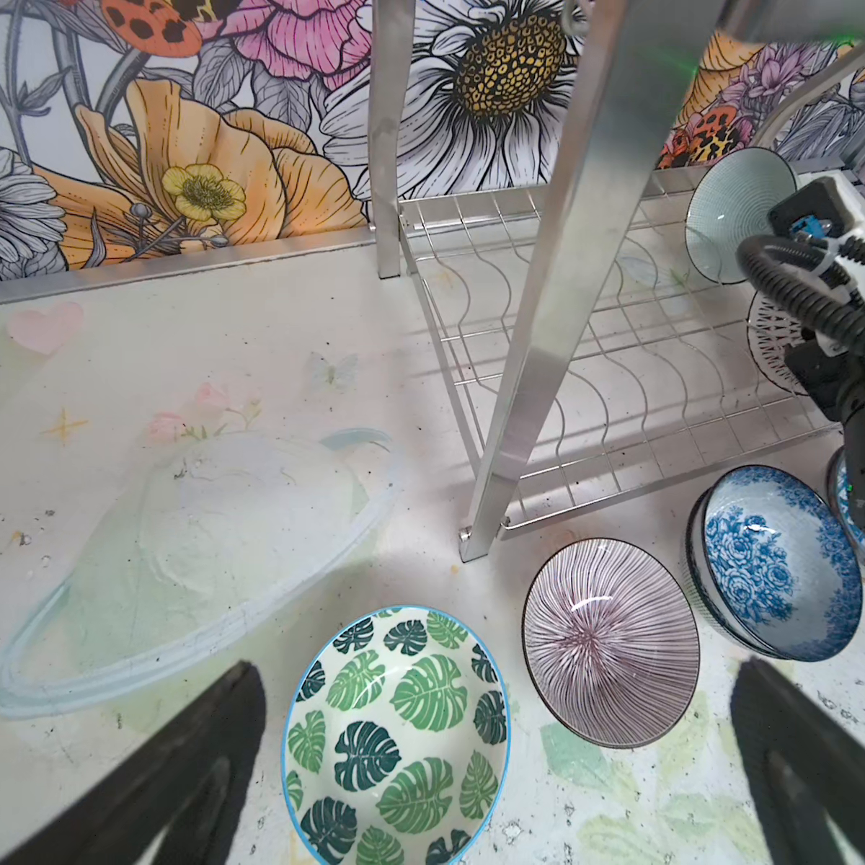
How far should you strafe to line up with the leaf-print bowl at [398, 741] in inches? Answer: Left by 2.4 inches
Is the blue floral bowl at [780, 561] less than 32 inches from where the fingers end? Return a boolean. Answer: True
I need the approach-axis distance from the fingertips to the leaf-print bowl at [398, 741]. (in inches) Answer: 4.9 inches
Check whether the striped bowl at [610, 644] sits less than 7 inches away from the jaw tips. Return a boolean. Answer: False
What's the image-vertical offset of the leaf-print bowl at [398, 741] from the gripper's line in the wrist camera in inches? Answer: Down by 8.5 inches
